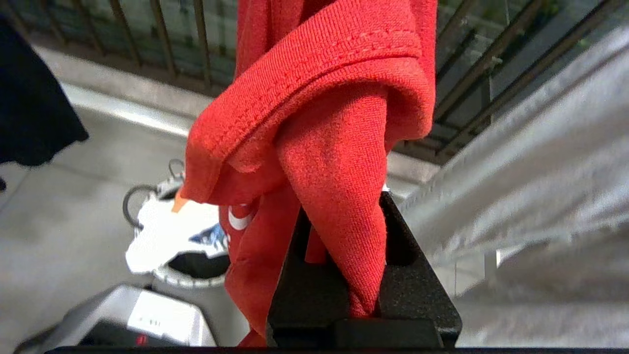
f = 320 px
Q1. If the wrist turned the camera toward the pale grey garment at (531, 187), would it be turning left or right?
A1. Right.

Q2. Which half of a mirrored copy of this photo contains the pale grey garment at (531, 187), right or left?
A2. Left.

